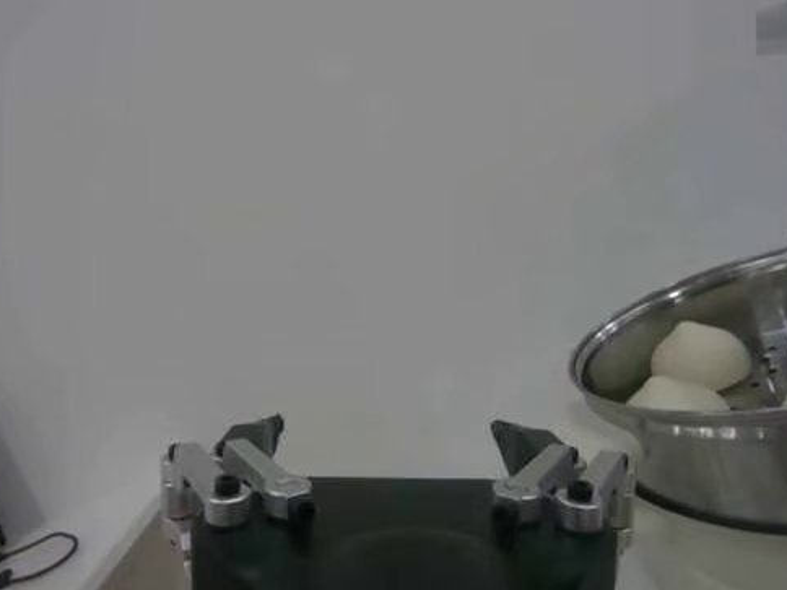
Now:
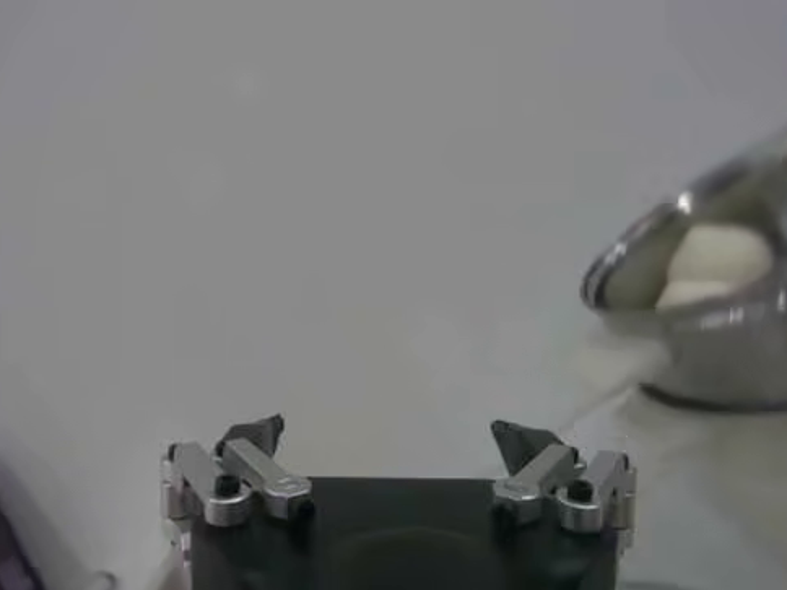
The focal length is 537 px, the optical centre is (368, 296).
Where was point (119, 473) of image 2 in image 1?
[94, 436]
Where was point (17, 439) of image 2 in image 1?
[0, 386]
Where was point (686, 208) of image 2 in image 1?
[677, 301]
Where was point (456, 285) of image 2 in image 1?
[451, 318]
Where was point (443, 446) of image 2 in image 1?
[409, 466]
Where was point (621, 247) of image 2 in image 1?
[613, 326]
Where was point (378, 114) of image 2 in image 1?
[408, 143]
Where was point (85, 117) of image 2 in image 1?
[124, 88]
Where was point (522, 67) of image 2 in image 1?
[554, 126]
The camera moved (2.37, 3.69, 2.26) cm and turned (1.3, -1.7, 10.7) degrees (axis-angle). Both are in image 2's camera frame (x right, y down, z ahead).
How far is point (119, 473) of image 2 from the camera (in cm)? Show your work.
Same point in image 1: (94, 436)
Lens distortion: small
Without the rotation = (94, 436) rotated by (-1.3, 1.7, -10.7) degrees = (143, 494)
Disparity in x = 143 - 119 = 24 px
Pixels from centre = 143 - 368 = -225 px
Depth = (focal length × move right - pixels from centre × move ahead) / disparity = (537 × 2.37 - (-225) × 2.26) / 24 = (1272.69 - (-508.5)) / 24 = 1781.19 / 24 = 74.2 cm
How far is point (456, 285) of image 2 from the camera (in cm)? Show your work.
Same point in image 1: (451, 318)
Lens distortion: small
Without the rotation = (451, 318) rotated by (-1.3, 1.7, -10.7) degrees = (471, 313)
Disparity in y = 313 - 285 = 28 px
Pixels from centre = 313 - 296 = 17 px
Depth = (focal length × move down - pixels from centre × move ahead) / disparity = (537 × 3.69 - 17 × 2.26) / 28 = (1981.53 - 38.42) / 28 = 1943.11 / 28 = 69.4 cm
